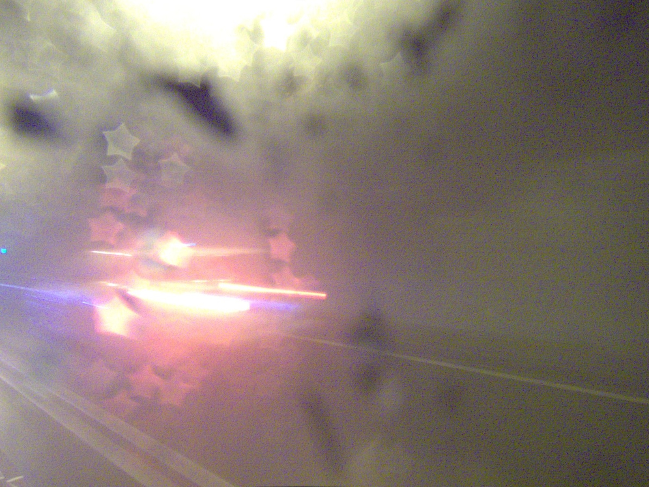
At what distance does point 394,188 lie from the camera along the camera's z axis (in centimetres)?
748

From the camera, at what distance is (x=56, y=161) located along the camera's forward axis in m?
14.0

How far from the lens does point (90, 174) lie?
55.9 ft

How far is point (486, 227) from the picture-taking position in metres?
6.51

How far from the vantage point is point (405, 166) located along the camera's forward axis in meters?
7.32

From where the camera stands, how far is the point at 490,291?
6.35 meters

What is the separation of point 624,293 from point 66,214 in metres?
24.9

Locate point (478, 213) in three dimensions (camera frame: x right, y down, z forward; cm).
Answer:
(243, -46, 657)

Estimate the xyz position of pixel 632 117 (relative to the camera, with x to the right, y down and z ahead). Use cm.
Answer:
(389, -154, 533)

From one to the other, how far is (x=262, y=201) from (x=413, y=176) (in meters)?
3.91

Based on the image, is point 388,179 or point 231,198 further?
point 231,198

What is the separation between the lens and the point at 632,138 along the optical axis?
17.4 ft

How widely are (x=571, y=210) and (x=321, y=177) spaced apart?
4471 millimetres

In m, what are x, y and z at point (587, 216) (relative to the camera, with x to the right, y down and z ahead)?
(3.56, -0.36, 5.68)

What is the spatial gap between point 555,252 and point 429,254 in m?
1.87

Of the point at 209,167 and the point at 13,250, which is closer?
the point at 209,167

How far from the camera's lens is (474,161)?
6.57 meters

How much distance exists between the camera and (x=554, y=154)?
5.88 meters

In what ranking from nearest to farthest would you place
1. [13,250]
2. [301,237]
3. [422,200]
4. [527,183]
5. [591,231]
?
[591,231] < [527,183] < [422,200] < [301,237] < [13,250]

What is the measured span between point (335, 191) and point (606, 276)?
468cm

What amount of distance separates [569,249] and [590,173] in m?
1.03

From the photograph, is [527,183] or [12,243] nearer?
[527,183]

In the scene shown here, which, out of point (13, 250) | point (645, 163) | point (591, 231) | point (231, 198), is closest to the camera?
point (645, 163)
